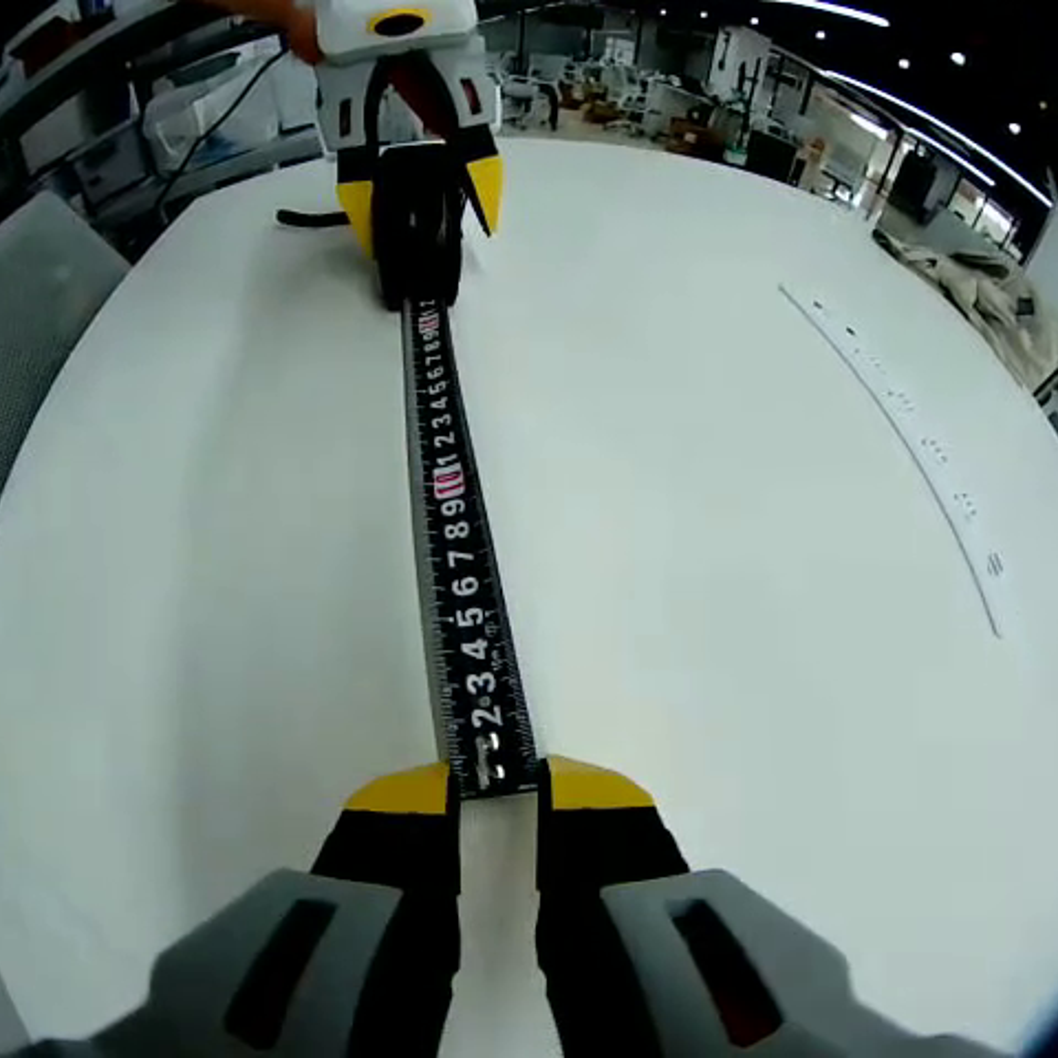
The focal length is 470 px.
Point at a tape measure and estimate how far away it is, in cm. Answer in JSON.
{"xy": [472, 660], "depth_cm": 13.0}
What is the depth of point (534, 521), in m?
0.169
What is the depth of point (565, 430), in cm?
19.0
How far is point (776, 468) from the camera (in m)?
0.188
